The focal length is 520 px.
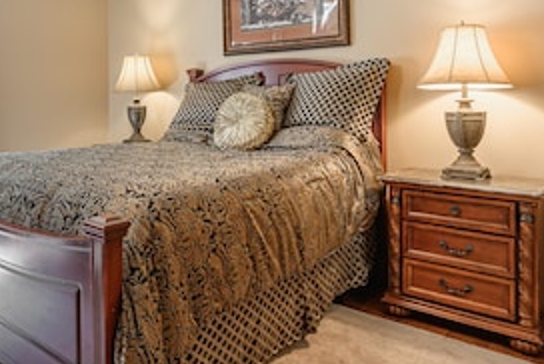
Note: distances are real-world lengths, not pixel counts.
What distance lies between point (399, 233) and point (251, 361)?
3.62 feet

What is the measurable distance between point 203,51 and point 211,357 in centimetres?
278

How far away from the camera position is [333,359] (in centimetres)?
258

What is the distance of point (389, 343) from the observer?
2.78 meters

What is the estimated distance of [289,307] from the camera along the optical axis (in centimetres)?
255

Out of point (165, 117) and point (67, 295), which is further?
point (165, 117)

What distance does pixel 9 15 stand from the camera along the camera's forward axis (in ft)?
13.0

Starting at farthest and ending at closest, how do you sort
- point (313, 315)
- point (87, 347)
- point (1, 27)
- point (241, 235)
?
point (1, 27)
point (313, 315)
point (241, 235)
point (87, 347)

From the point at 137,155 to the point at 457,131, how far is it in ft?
5.50

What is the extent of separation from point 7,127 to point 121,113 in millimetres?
1138

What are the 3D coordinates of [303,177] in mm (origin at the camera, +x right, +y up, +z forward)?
(122, 43, 2526)

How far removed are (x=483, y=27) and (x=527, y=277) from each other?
127 cm

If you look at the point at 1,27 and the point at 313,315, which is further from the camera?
the point at 1,27

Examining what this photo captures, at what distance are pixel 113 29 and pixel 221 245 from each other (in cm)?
362

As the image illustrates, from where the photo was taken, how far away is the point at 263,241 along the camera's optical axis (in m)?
2.17

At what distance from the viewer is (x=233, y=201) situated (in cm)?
207

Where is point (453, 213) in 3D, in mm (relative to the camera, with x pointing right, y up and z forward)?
(855, -120, 2812)

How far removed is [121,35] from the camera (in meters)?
4.77

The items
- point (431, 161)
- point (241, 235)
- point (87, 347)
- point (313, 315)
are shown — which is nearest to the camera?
point (87, 347)

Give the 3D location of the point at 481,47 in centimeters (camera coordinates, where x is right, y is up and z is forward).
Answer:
(102, 70, 275)

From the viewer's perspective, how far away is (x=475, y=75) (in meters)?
2.70

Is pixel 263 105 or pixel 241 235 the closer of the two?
pixel 241 235

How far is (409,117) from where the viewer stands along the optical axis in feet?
11.0
